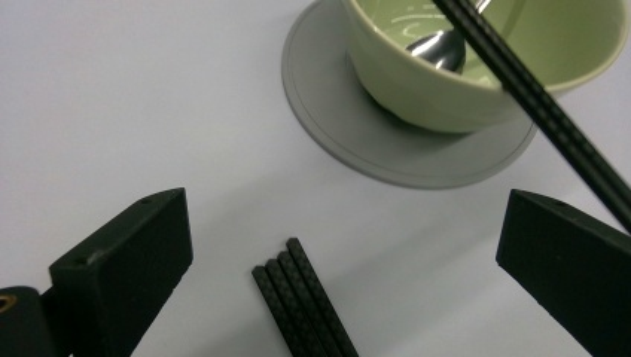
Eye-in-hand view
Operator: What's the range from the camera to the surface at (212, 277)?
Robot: The camera is 148 millimeters from the surface at (212, 277).
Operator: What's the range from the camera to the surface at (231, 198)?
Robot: The camera is 163 millimeters from the surface at (231, 198).
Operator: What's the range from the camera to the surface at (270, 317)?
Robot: The camera is 143 millimeters from the surface at (270, 317).
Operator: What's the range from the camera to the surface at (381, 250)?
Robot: The camera is 158 millimeters from the surface at (381, 250).
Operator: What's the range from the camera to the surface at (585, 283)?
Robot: The camera is 65 millimeters from the surface at (585, 283).
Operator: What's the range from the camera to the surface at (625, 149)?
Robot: The camera is 190 millimeters from the surface at (625, 149).
